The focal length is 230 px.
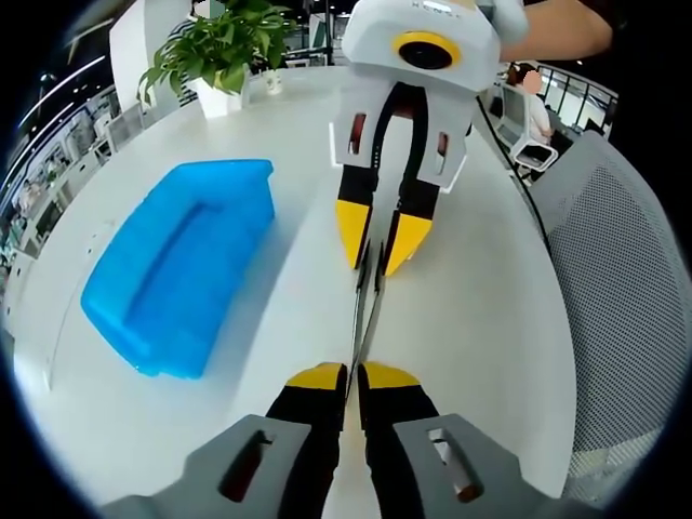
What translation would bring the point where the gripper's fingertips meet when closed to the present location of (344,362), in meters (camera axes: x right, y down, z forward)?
(-0.007, 0.001, 0.008)

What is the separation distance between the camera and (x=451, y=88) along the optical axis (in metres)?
0.092

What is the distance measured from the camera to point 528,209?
22.7 cm

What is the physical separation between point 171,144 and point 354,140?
0.504 meters

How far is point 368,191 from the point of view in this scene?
131mm

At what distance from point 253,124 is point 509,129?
1.927m

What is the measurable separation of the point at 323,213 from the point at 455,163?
119 mm

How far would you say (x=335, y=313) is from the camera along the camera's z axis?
5.63 inches

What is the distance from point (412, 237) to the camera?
0.138m

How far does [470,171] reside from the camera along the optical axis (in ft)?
0.866

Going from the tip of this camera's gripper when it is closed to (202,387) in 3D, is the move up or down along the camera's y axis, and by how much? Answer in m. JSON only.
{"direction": "down", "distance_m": 0.022}

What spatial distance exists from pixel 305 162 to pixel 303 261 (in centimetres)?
14.8

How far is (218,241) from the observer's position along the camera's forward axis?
12.0 cm

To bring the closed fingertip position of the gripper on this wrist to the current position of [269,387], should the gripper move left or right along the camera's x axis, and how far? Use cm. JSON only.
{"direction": "left", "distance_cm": 5.0}

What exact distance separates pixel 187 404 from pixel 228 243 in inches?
4.41

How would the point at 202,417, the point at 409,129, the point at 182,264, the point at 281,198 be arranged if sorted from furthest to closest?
the point at 409,129 > the point at 281,198 > the point at 182,264 > the point at 202,417

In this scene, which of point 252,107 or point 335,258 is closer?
point 335,258

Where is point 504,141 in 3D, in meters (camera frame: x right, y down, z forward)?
(1.253, -0.971, 1.363)

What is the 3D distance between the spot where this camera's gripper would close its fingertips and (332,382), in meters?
0.033

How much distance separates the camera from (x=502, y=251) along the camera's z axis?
0.180 m

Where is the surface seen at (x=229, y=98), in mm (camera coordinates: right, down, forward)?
(-299, -400, 402)

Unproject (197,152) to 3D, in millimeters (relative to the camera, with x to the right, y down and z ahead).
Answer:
(-263, -184, 295)

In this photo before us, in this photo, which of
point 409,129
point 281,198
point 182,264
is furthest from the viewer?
point 409,129

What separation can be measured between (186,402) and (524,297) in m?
0.265

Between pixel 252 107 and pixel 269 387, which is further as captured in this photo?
pixel 252 107

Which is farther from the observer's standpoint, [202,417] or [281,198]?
[281,198]

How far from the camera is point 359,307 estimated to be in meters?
0.146
